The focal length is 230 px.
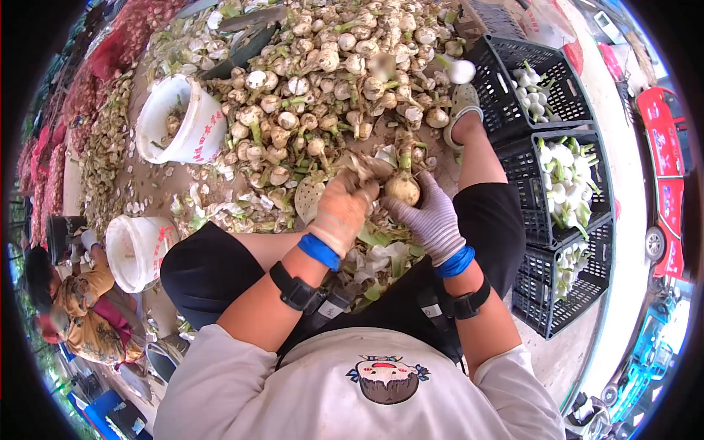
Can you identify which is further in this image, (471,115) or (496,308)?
(471,115)

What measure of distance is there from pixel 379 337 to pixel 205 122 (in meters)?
0.62

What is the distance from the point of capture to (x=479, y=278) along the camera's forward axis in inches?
10.27

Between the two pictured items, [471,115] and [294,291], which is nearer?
[294,291]

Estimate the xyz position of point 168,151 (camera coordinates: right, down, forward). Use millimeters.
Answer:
(-446, -181, 382)

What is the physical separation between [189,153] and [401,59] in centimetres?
61.1

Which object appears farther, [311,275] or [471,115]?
[471,115]

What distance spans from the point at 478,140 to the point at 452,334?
46.4cm

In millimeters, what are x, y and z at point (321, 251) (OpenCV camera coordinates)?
(-38, 29, 260)

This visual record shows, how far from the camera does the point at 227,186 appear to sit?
2.015 feet

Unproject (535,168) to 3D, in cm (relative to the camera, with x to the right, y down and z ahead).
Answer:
(44.9, -14.3, 41.4)

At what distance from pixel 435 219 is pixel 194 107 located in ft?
1.81

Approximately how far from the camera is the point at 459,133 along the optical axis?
1.805 feet

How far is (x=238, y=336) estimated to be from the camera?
0.735 ft

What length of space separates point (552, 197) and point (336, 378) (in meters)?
0.66

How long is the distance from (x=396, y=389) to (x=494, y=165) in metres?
0.49

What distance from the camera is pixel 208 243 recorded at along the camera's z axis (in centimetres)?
33.5

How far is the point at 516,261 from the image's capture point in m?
0.32

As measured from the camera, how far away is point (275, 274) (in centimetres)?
25.9

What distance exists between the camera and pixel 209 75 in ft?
1.59

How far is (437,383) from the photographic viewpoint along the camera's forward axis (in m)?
0.17
